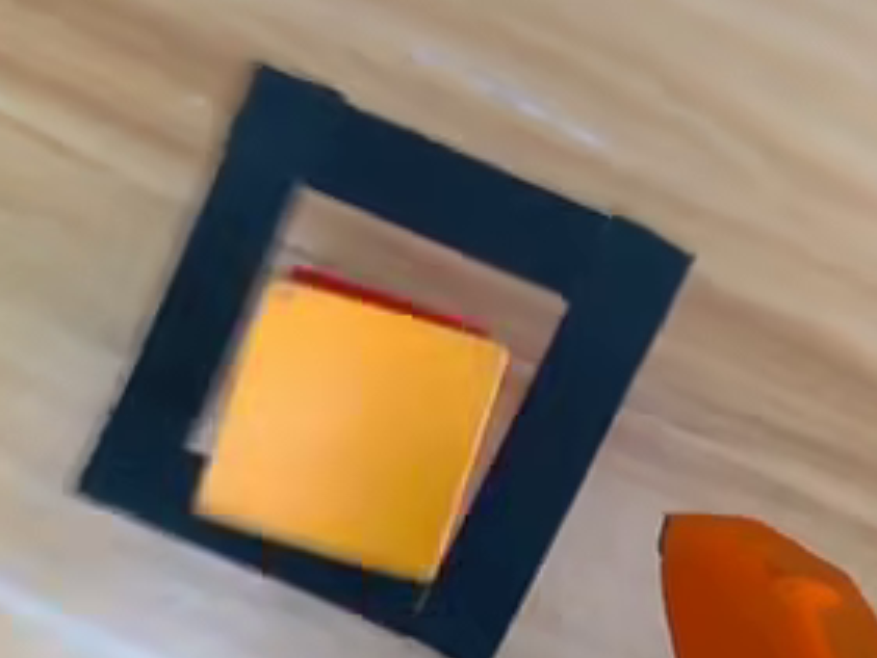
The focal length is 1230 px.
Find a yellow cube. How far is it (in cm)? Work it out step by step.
Pixel: (357, 416)
Edges: (230, 392), (474, 466)
Span in the image = sqrt((474 - 230)^2 + (466 - 392)^2) = 255 px
Physical span: about 4.0 cm
Distance from the camera = focal length * physical span / span in the image = 1230 * 4.0 / 255 = 19.3 cm
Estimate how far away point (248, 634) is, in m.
0.279
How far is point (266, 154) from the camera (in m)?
0.265
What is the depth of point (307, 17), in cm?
26.1
